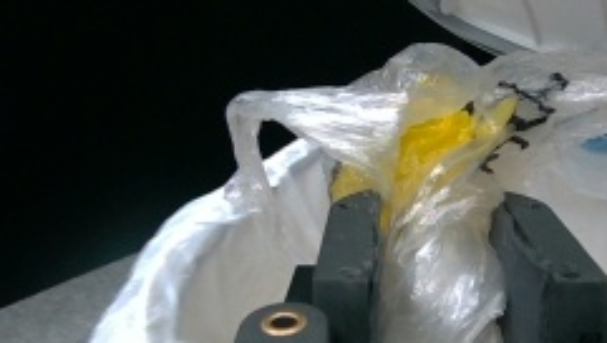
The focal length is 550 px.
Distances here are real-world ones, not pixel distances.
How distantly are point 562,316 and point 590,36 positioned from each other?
0.162 metres

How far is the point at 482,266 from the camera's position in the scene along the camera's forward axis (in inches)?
3.93

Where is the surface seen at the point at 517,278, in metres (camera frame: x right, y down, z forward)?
(0.034, 0.017, 0.082)

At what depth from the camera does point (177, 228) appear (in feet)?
0.664

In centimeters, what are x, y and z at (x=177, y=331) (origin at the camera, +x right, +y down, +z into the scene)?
(-3.8, 5.0, 17.4)

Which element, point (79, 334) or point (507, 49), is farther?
point (79, 334)

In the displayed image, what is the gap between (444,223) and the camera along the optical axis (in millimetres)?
109

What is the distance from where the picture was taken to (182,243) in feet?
0.645

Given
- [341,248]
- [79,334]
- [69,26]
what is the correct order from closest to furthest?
1. [341,248]
2. [69,26]
3. [79,334]

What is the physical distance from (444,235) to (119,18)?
74.2 cm

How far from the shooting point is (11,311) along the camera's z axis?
1.404 m

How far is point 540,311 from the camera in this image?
7.2 centimetres

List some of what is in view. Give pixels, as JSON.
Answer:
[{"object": "crumpled plastic wrapper", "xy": [447, 165]}]

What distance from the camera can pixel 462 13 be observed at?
23.6 centimetres

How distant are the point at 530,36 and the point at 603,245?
3.85 inches

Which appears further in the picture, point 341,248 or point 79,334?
point 79,334

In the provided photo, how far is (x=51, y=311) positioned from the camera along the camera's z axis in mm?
1384

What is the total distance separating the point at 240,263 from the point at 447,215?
0.126 meters
